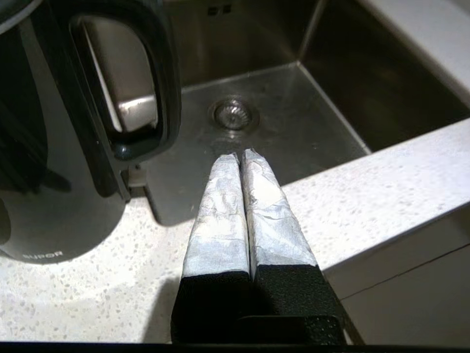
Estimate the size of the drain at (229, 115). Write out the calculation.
Physical span ≈ 9.7 cm
Edge pixels: (214, 121), (253, 108)
Span in pixels = √((253 − 214)² + (121 − 108)²) = 41 px
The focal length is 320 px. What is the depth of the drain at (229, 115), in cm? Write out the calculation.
Distance = focal length × physical span / span in pixels = 320 × 9.7 / 41 = 75.7 cm
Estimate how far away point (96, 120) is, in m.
0.23
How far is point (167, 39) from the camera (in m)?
0.19
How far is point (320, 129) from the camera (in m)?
0.72
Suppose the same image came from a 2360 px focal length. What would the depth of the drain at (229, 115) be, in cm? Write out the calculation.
Distance = focal length × physical span / span in pixels = 2360 × 9.7 / 41 = 558.3 cm
